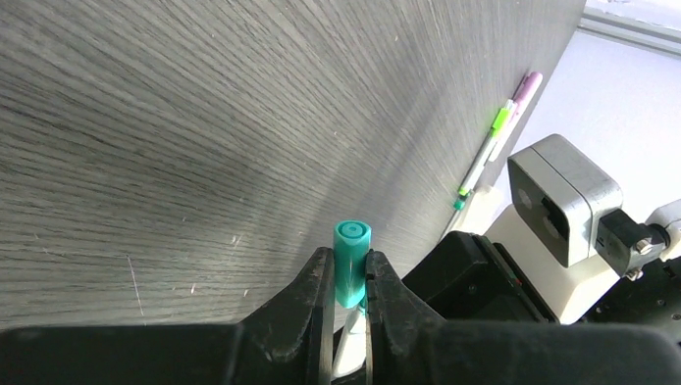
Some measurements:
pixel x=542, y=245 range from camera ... 18.4 cm
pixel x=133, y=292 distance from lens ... 12.6 cm
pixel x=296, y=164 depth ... 17.0 cm
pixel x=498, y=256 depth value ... 19.4 cm
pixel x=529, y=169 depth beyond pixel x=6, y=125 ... 8.5 cm
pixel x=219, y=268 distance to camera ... 15.6 cm
